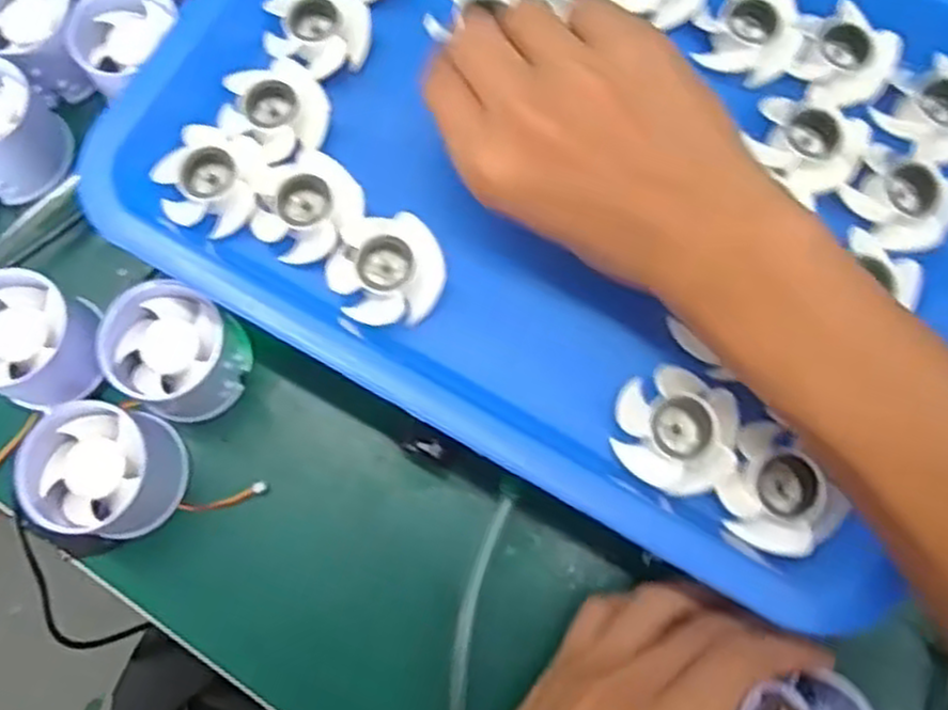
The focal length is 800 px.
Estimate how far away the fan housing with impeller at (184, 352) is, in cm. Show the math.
Endpoints: (105, 312), (242, 393)
Actual size ≈ 7.2 cm
Size in the image = √((242 - 105)² + (393 - 312)²) = 159 px
Distance = focal length × actual size / size in the image = 800 × 7.2 / 159 = 36.2 cm
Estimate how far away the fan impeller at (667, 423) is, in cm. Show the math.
Endpoints: (675, 366), (675, 498)
Actual size ≈ 4.9 cm
Size in the image = 498 - 366 = 132 px
Distance = focal length × actual size / size in the image = 800 × 4.9 / 132 = 29.7 cm
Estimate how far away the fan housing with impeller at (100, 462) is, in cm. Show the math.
Endpoints: (12, 473), (189, 473)
Actual size ≈ 7.7 cm
Size in the image = 189 - 12 = 177 px
Distance = focal length × actual size / size in the image = 800 × 7.7 / 177 = 34.8 cm
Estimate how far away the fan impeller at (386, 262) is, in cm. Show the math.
Endpoints: (324, 270), (446, 269)
Actual size ≈ 4.8 cm
Size in the image = √((446 - 324)² + (270 - 269)²) = 122 px
Distance = focal length × actual size / size in the image = 800 × 4.8 / 122 = 31.5 cm
